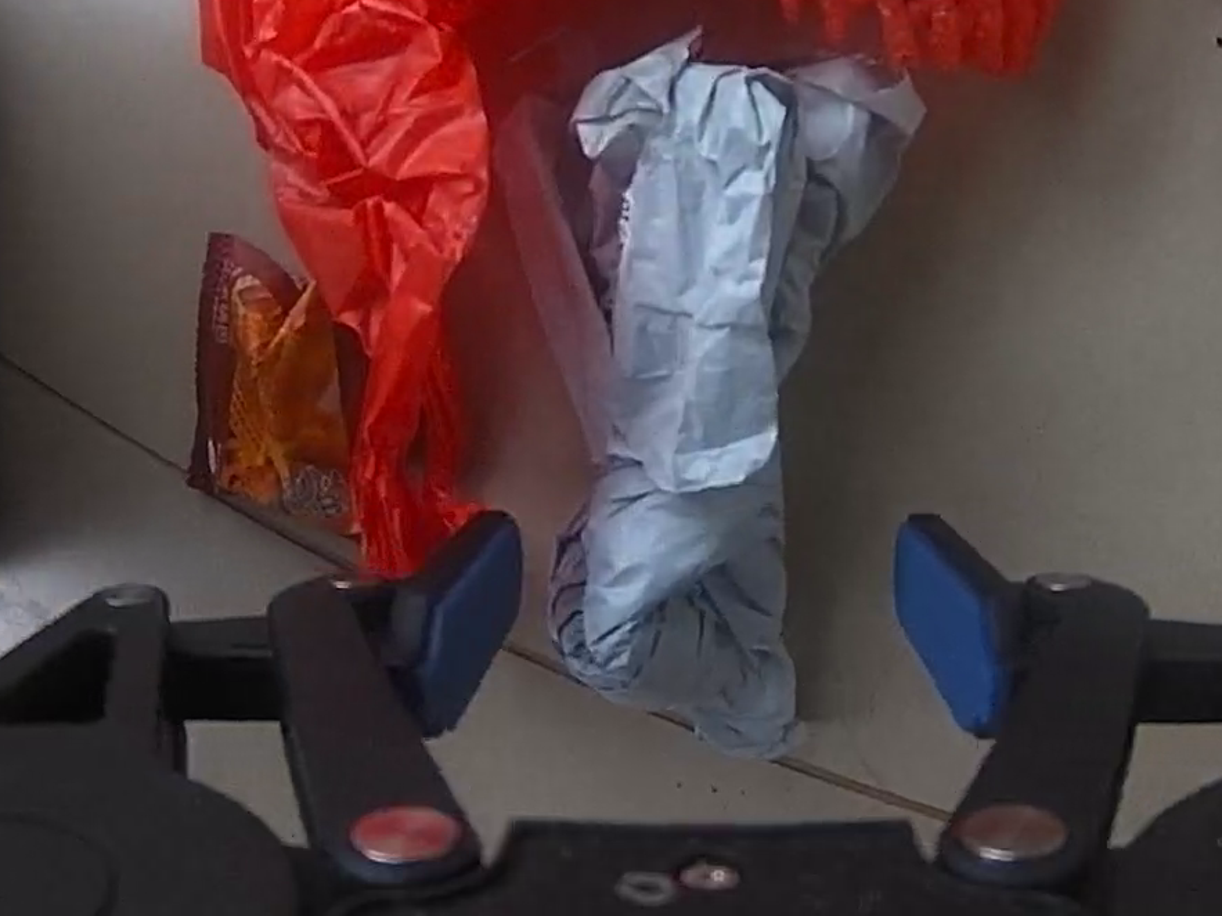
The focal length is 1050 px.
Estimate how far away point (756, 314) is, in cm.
13.7
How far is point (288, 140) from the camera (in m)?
0.153
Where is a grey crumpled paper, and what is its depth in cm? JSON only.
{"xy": [710, 323], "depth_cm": 13.9}
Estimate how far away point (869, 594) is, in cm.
18.2
